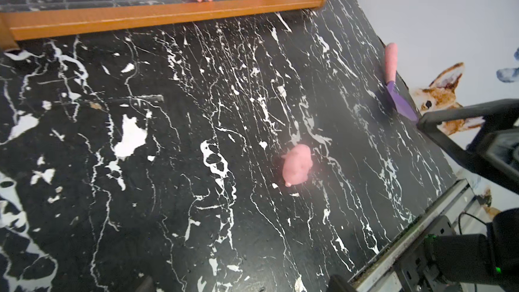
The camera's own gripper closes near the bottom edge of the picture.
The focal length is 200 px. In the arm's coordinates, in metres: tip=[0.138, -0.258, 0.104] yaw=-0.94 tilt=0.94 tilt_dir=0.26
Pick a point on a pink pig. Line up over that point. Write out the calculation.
Pink pig: pixel (298, 163)
Spot straight below the gripper: (194, 273)
Offset right in the picture ~ 0.105 m
Offset up in the picture ~ 0.108 m
Picture right, in the arm's axes = (cos(yaw), sin(yaw)) = (cos(-0.94), sin(-0.94)) = (0.590, -0.808)
Picture up, in the arm's axes = (-sin(yaw), cos(yaw)) = (0.808, 0.590)
Move = offset right * picture right + offset up * picture up = 0.105 * (0.590, -0.808) + 0.108 * (0.808, 0.590) = (0.149, -0.021) m
New position = tip + move = (0.138, -0.258) + (0.149, -0.021) = (0.287, -0.279) m
Distance to move = sqrt(0.149**2 + (-0.021)**2) = 0.150 m
Already lined up (within 0.02 m)? 0.150 >= 0.02, so no
